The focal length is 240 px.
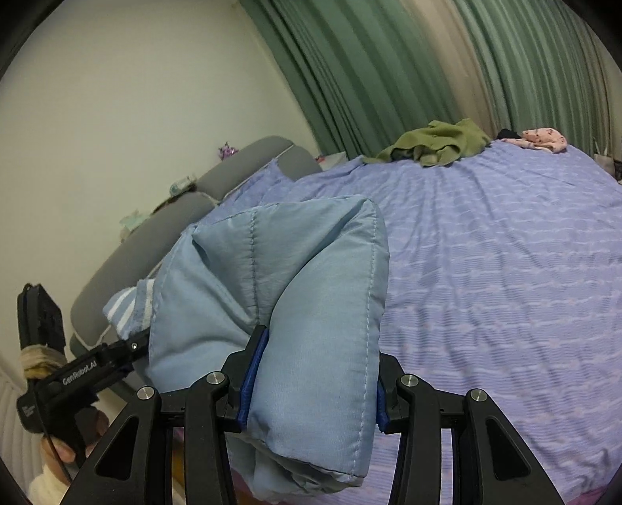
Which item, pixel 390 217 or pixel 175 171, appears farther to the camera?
pixel 175 171

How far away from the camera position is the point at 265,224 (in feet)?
0.453

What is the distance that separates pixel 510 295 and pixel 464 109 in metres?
1.884

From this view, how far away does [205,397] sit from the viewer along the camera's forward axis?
0.065 m

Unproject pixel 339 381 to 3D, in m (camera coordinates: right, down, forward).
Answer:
(0.010, 0.048, 0.081)

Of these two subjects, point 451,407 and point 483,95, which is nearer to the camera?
point 451,407

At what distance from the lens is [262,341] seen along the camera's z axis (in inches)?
4.10

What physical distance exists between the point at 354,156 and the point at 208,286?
2.325 m

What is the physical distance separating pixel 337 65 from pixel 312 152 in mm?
951

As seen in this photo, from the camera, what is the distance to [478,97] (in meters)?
1.357

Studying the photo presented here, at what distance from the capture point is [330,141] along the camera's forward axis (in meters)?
2.244

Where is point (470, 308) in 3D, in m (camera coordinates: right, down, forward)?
(0.343, 0.114, 0.434)

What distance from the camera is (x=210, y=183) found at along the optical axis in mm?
1156

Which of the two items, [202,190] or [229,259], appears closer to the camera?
[229,259]

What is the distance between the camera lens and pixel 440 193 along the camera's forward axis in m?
0.797

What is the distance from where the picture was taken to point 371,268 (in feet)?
0.380

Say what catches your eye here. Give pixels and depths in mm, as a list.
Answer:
- bed [487, 272]: 470 mm

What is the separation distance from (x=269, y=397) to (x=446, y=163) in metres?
1.229
